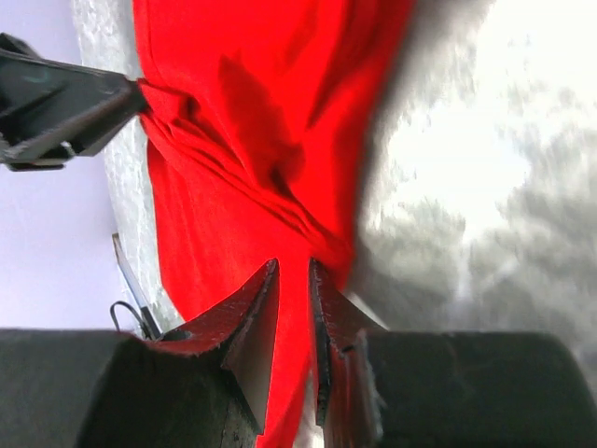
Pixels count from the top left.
<question>Tell me: the point at (x=533, y=277) or the point at (x=328, y=138), which is nearer the camera?</question>
<answer>Checking the point at (x=533, y=277) against the point at (x=328, y=138), the one with less depth is the point at (x=533, y=277).</answer>
<question>How far into the scene is the point at (x=441, y=195), counting from the camera? Measure in inches.</question>
<answer>Along the camera's viewing axis, the point at (x=441, y=195) is 3.9 in out.</answer>
<question>Out of the point at (x=46, y=133) and the point at (x=77, y=315), which one is the farther away?</question>
<answer>Of the point at (x=46, y=133) and the point at (x=77, y=315), the one sitting further away is the point at (x=77, y=315).</answer>
<question>Quick one: depth of the point at (x=272, y=224)? Measure in inches.</question>
<answer>From where the picture was taken, the point at (x=272, y=224) is about 6.3 in away.</answer>
<question>How far would I have to move to get from the point at (x=533, y=277) to the point at (x=46, y=133) in a straight line? Measure in inches.</question>
<answer>A string stretched from the point at (x=533, y=277) to the point at (x=46, y=133) would measure 10.6 in.</answer>
